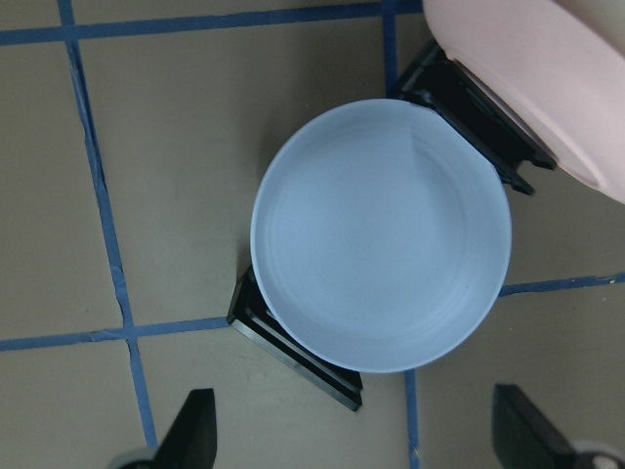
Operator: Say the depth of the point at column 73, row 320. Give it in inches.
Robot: 15.5 in.
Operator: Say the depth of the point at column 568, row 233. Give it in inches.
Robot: 16.3 in.
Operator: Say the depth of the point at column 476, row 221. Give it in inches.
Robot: 13.6 in.
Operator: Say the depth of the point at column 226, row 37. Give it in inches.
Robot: 13.6 in.
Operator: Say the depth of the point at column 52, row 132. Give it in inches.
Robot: 13.9 in.
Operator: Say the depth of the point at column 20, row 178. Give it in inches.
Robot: 14.2 in.
